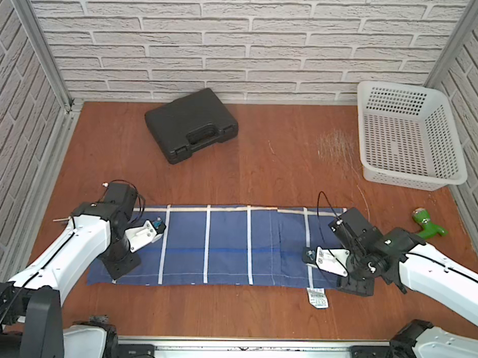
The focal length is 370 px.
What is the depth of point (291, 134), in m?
1.15
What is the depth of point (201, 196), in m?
1.01
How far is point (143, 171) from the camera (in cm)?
106.5
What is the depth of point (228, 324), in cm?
80.8
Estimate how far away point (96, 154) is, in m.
1.10
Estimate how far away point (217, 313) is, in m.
0.82
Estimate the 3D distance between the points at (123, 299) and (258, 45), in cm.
76.7
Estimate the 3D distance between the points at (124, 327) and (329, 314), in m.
0.45
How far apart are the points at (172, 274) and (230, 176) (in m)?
0.32
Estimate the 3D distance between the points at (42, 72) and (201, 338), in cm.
86.7
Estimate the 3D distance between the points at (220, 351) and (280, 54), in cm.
80.7
